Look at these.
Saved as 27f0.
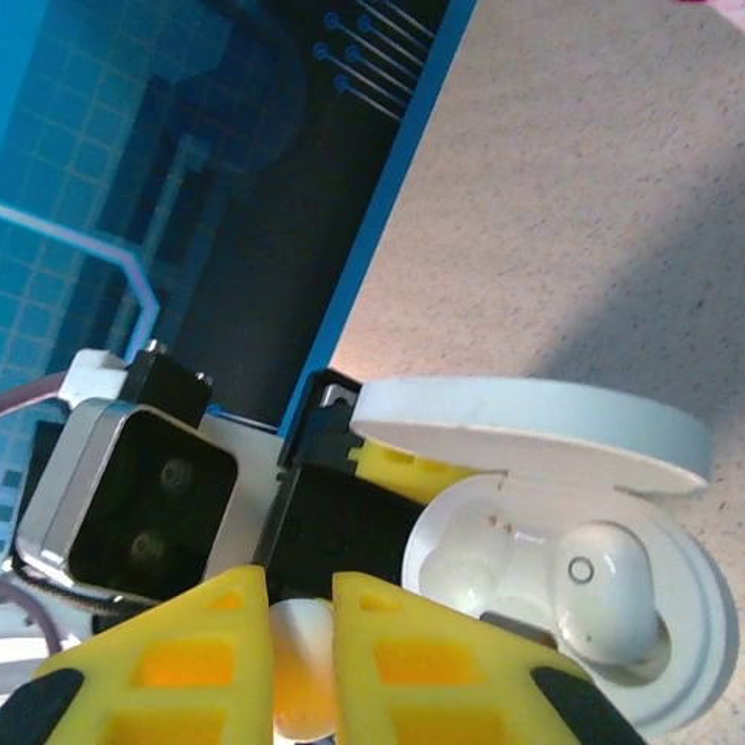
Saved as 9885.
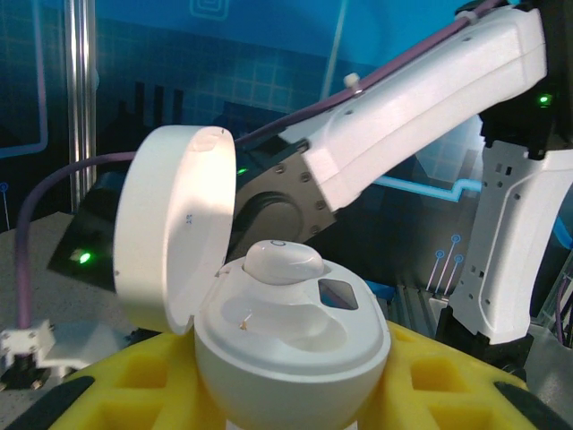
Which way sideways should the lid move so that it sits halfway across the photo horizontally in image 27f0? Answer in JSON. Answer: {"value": "left"}
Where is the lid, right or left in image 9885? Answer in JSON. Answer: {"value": "left"}
